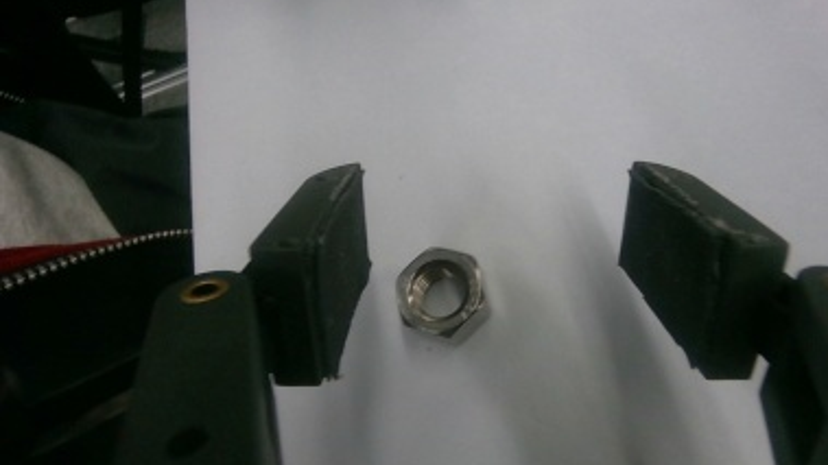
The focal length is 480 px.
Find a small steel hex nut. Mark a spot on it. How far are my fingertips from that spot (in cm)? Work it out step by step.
Where the fingertips would meet: at (500, 239), depth ≈ 11.2 cm
Small steel hex nut: at (438, 265), depth ≈ 11.7 cm
Forward = object depth - fingertip depth = 11.7 - 11.2 = 0.5 cm
Right of the fingertips ≈ -1.5 cm
Down from the fingertips ≈ 0.7 cm
Straight-line distance = √(forward² + right² + down²) = √(0.5² + (-1.5)² + 0.7²) = 1.7 cm
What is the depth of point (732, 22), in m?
0.146
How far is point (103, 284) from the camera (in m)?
0.149
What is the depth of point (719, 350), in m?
0.072
